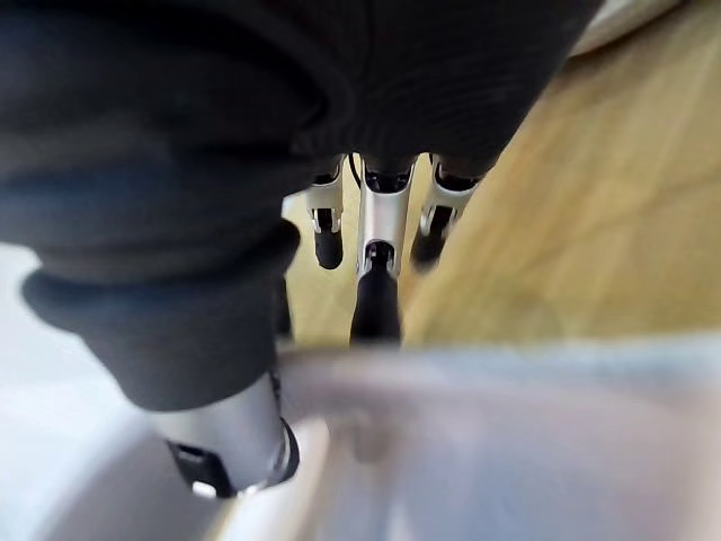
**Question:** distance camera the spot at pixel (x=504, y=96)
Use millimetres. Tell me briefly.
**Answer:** The spot at pixel (x=504, y=96) sits 62 mm from the camera.

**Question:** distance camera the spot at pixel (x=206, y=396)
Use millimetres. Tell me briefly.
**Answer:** The spot at pixel (x=206, y=396) sits 56 mm from the camera.

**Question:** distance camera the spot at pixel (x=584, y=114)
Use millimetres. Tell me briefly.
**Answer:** The spot at pixel (x=584, y=114) sits 131 mm from the camera.

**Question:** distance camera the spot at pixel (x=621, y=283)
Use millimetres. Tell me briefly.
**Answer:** The spot at pixel (x=621, y=283) sits 103 mm from the camera.

